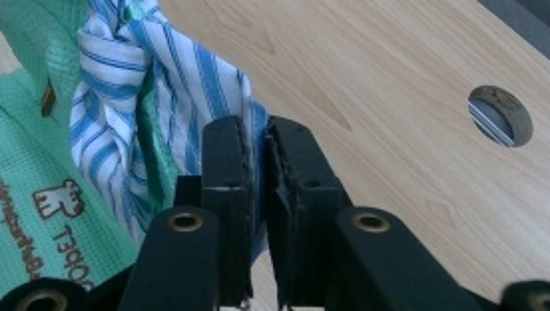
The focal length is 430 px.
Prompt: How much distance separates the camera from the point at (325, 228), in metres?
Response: 0.078 metres

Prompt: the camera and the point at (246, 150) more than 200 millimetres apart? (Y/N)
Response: N

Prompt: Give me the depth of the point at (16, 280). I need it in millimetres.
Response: 190 millimetres

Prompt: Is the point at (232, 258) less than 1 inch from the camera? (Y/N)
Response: N

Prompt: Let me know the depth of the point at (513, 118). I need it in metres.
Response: 0.331 metres

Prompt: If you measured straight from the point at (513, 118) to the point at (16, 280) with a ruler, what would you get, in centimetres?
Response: 33.1 centimetres

